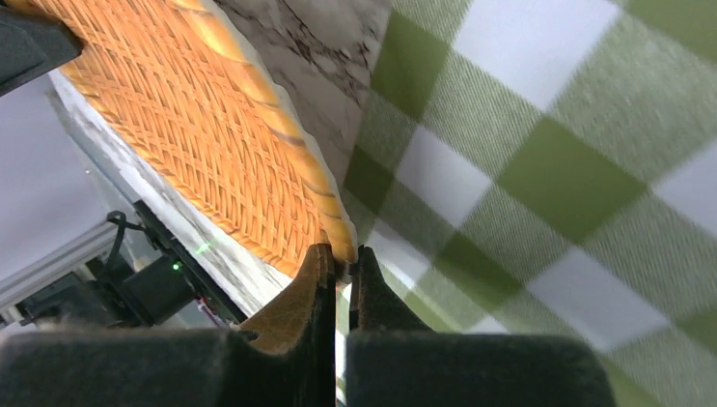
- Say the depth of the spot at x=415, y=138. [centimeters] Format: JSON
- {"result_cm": 11.8}
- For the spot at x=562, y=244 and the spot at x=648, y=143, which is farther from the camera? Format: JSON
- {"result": "spot at x=562, y=244"}
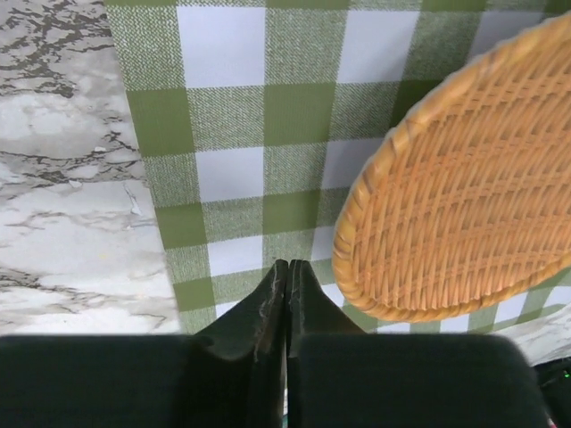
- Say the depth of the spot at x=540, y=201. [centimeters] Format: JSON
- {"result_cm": 19.1}
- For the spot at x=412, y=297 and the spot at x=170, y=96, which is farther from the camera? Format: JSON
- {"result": "spot at x=412, y=297"}
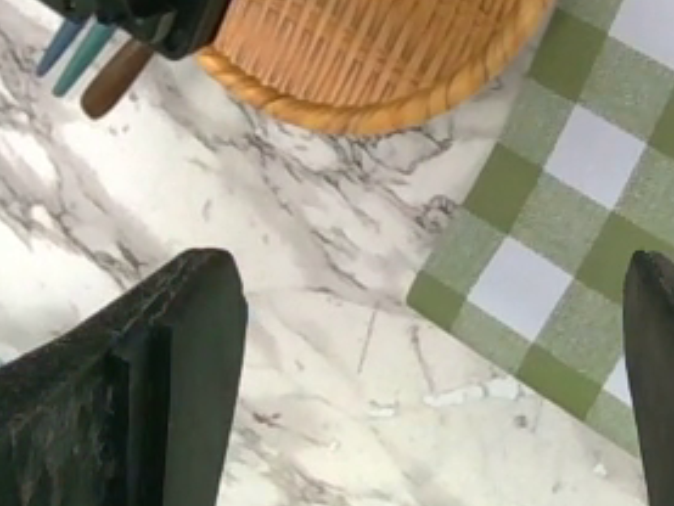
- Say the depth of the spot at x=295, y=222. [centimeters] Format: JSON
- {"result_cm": 39.9}
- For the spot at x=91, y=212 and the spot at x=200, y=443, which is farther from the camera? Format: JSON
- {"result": "spot at x=91, y=212"}
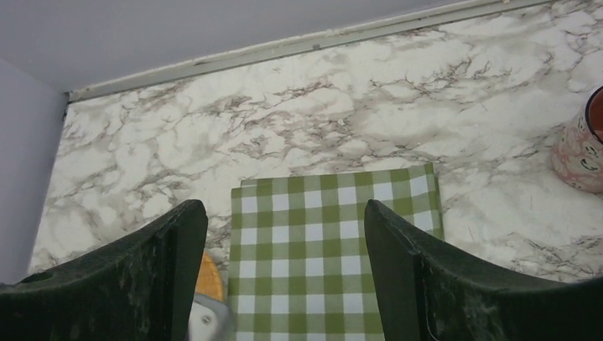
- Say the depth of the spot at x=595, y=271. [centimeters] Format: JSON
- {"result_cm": 41.1}
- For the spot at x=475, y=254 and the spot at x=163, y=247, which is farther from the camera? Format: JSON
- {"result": "spot at x=475, y=254"}
